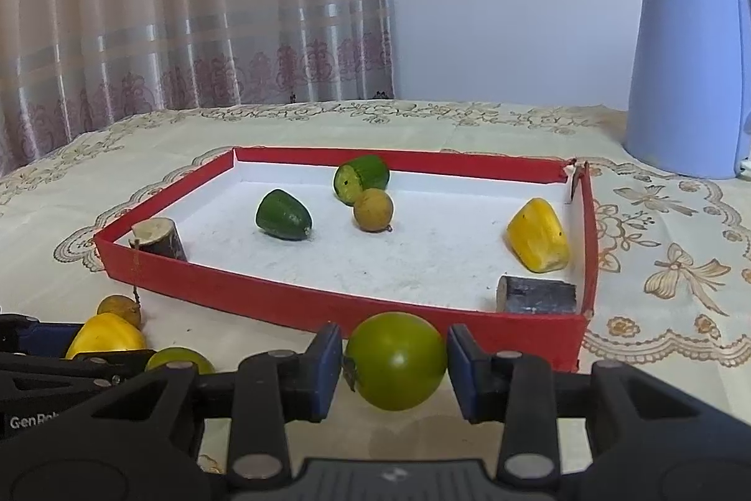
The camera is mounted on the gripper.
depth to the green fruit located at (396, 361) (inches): 5
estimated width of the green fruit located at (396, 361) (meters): 0.03
